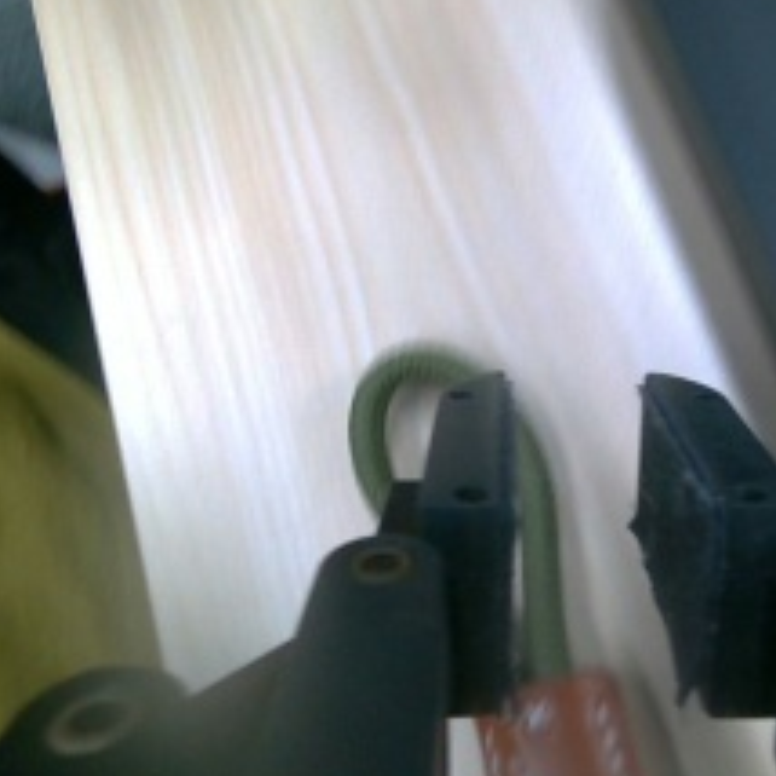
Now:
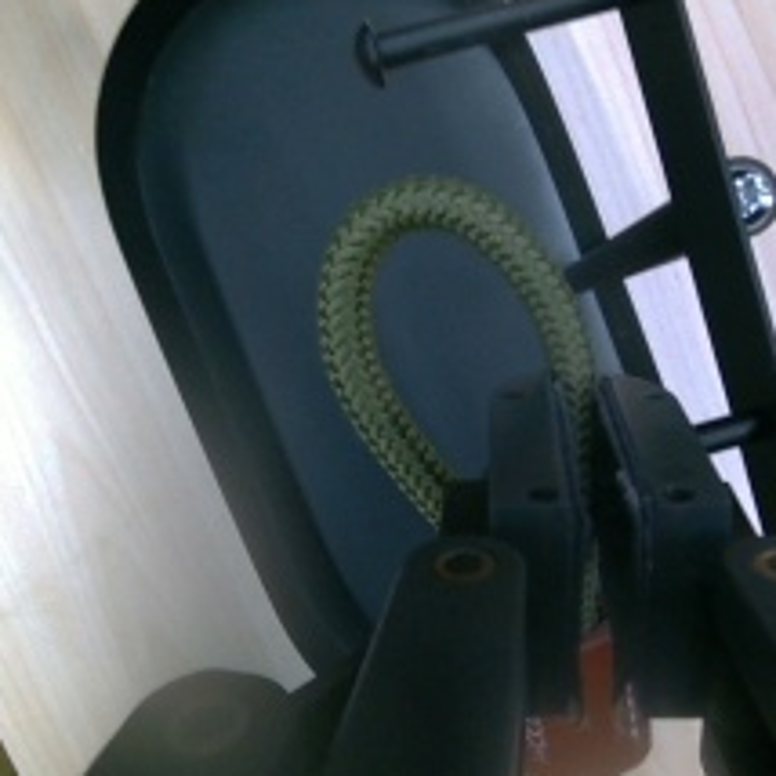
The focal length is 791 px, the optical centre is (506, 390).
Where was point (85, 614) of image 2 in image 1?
hidden
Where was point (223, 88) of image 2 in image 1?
out of view
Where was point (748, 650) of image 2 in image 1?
on the gripper
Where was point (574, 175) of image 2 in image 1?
out of view
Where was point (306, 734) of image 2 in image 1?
on the gripper
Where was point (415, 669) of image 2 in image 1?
on the gripper
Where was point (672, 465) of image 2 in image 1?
on the gripper
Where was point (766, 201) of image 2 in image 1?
moved
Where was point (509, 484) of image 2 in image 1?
on the gripper
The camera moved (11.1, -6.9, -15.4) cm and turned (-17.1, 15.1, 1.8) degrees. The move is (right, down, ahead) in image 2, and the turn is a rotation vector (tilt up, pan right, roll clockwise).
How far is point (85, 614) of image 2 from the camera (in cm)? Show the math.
Match in image 1: hidden, so can't triangulate
Estimated depth ≈ 29.8 cm
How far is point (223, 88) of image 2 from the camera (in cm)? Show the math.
Match in image 1: out of view, so can't triangulate
Estimated depth ≈ 28.3 cm
